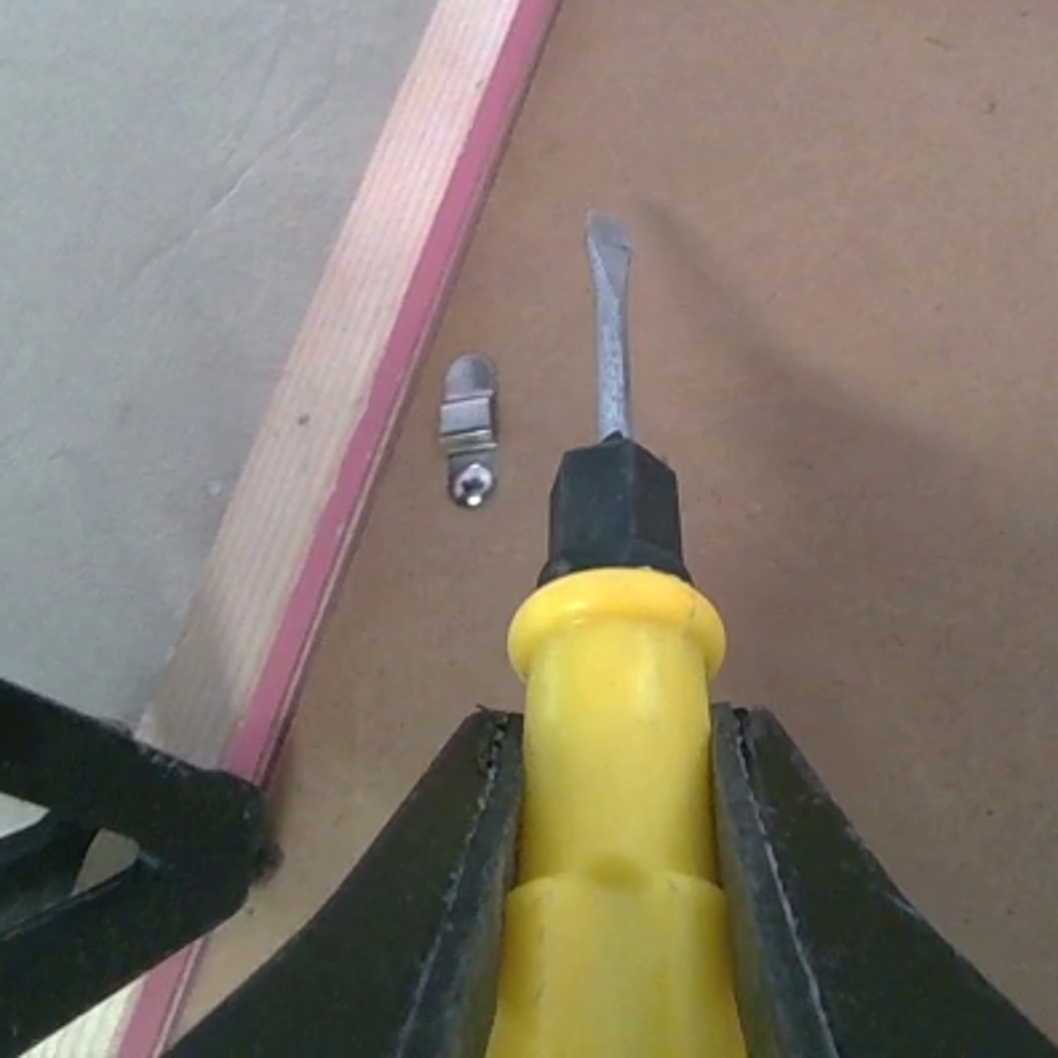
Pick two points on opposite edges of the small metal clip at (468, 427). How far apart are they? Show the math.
Actual size ≈ 2.4 cm
Opposite edges: (468, 354), (468, 506)
Size in the image = 506 − 354 = 152 px
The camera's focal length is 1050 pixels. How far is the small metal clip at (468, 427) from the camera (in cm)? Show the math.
Distance from the camera = focal length × actual size / size in the image = 1050 × 2.4 / 152 = 16.6 cm
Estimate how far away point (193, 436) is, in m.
0.18
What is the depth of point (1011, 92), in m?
0.15
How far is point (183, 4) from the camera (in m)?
0.22
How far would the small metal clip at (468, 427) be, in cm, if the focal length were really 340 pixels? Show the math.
Distance from the camera = focal length × actual size / size in the image = 340 × 2.4 / 152 = 5.4 cm
